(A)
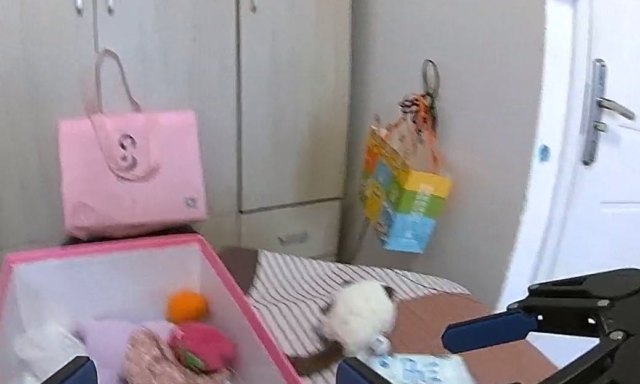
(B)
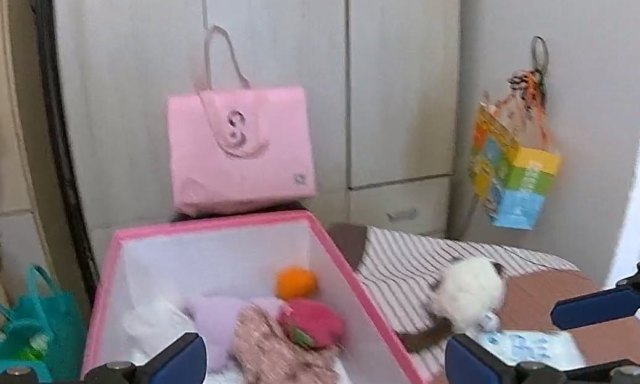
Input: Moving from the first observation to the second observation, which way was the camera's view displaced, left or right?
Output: left
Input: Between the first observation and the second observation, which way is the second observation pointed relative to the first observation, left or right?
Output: left
